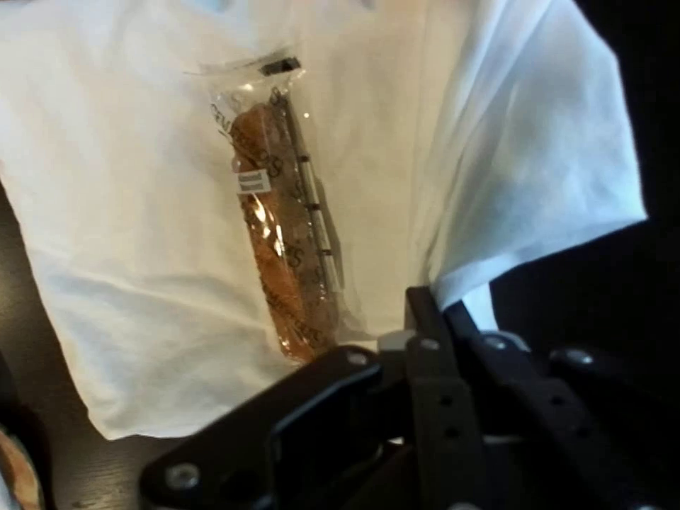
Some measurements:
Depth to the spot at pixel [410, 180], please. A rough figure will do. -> 10 inches
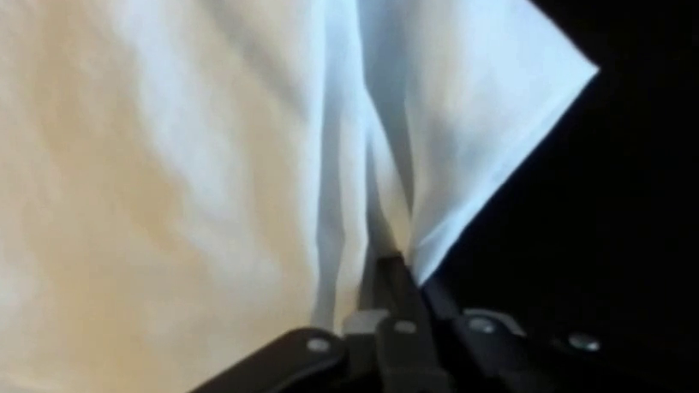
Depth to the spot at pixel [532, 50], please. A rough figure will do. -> 6 inches
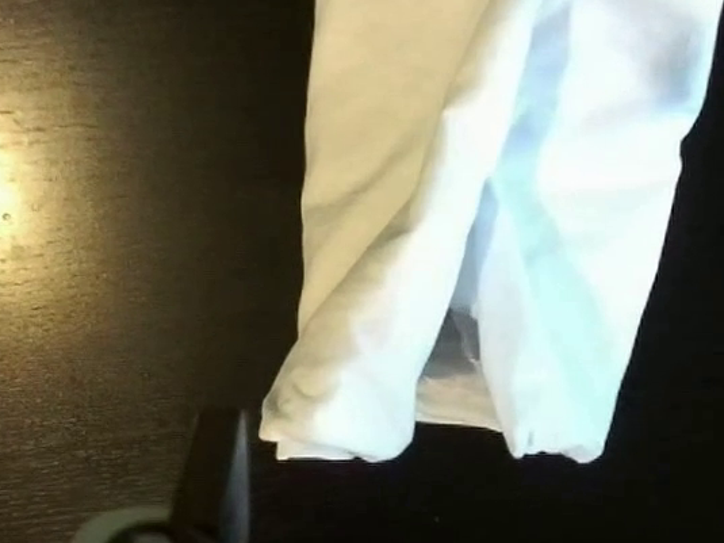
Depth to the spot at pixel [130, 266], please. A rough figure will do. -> 17 inches
